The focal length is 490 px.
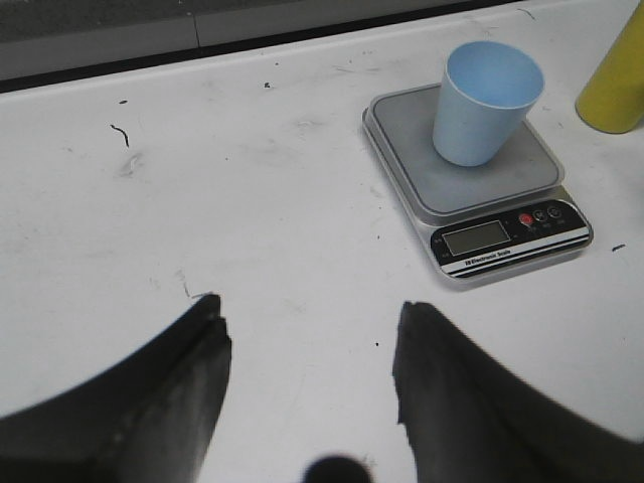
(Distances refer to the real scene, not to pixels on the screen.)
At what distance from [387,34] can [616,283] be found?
363mm

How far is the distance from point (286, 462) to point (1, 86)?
1.508 ft

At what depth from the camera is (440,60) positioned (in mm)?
568

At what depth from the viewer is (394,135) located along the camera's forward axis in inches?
17.70

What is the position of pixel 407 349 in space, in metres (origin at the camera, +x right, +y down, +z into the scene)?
(0.019, 0.030, 0.114)

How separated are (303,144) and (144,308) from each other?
0.213 m

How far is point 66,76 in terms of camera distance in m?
0.520

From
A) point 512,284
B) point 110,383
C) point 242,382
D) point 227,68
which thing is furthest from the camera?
point 227,68

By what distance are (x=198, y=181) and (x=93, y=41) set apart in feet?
0.616

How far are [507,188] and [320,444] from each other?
0.839 feet

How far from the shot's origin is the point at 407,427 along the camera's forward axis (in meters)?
0.113

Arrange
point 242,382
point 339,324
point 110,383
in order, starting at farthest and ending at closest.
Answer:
point 339,324, point 242,382, point 110,383

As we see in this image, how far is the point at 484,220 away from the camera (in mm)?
422

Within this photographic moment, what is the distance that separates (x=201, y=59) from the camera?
54.6 centimetres

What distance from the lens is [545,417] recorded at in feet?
0.241

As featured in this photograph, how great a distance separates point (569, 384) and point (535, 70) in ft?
0.782

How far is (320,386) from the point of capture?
0.361 metres

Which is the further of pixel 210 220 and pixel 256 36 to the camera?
pixel 256 36

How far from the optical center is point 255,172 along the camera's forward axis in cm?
46.5

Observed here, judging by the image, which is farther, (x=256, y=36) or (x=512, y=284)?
(x=256, y=36)

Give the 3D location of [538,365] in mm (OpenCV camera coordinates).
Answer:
(164, 112, 378)

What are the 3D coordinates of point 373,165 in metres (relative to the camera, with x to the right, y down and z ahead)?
(0.050, -0.052, 0.478)

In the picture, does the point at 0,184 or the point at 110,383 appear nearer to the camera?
the point at 110,383
